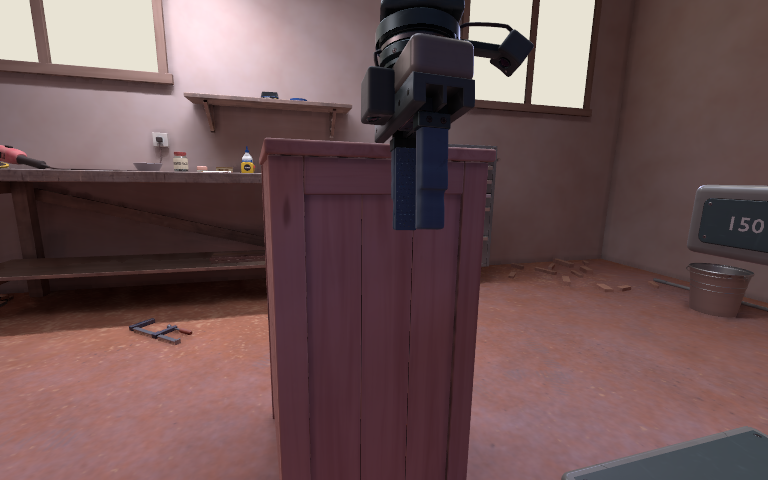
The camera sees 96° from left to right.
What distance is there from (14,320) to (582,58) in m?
4.228

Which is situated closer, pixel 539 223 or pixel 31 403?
pixel 31 403

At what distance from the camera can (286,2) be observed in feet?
7.475

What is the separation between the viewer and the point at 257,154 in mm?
2395

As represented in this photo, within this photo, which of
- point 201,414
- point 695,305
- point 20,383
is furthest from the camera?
point 695,305

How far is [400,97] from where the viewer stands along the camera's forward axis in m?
0.257

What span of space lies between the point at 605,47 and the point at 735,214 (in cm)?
338.1

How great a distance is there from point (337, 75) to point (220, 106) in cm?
81.5

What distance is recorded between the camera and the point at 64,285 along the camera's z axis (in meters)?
2.228

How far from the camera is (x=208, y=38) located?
2198 mm

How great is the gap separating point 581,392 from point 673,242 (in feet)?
7.342

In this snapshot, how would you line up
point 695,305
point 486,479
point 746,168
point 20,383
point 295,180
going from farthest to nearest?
point 746,168 > point 695,305 > point 20,383 > point 486,479 > point 295,180

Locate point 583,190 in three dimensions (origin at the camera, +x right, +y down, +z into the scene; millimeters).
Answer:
(1834, -455, 3187)

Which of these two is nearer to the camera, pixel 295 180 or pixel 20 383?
pixel 295 180

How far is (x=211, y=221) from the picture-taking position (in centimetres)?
239.3

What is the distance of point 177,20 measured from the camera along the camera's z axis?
213.8 centimetres

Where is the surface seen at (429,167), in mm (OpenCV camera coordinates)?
(33, -53, 251)

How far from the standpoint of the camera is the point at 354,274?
521mm

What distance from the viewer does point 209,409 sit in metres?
1.127

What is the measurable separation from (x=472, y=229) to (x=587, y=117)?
3168mm

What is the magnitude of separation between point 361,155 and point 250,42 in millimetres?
2295

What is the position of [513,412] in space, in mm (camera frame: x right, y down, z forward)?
(425, 566, 1137)

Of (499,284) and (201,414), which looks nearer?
(201,414)
